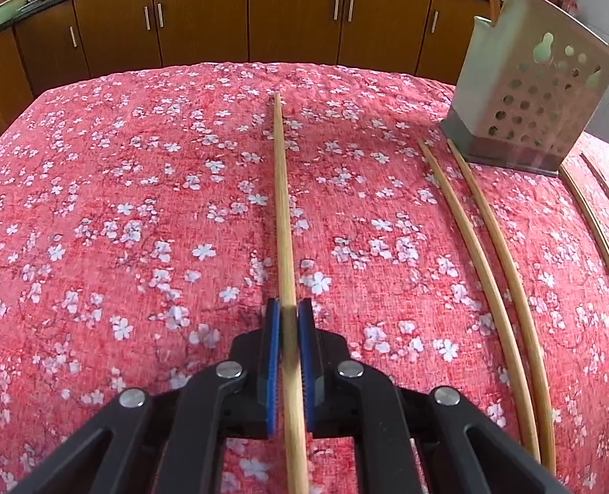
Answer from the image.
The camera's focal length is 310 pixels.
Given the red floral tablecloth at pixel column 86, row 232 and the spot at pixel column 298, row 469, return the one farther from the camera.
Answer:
The red floral tablecloth at pixel column 86, row 232
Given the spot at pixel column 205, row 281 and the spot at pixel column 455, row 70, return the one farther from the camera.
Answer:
The spot at pixel column 455, row 70
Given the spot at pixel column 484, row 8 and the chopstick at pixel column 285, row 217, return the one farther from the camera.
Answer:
The spot at pixel column 484, row 8
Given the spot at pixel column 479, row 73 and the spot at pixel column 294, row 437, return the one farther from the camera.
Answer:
The spot at pixel column 479, row 73
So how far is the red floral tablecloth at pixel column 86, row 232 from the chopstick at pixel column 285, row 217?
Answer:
11.4 cm
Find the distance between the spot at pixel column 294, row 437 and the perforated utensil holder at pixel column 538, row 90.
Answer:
25.7 cm
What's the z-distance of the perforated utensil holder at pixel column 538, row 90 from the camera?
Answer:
15.7 cm
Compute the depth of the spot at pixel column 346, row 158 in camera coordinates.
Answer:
20.0 cm
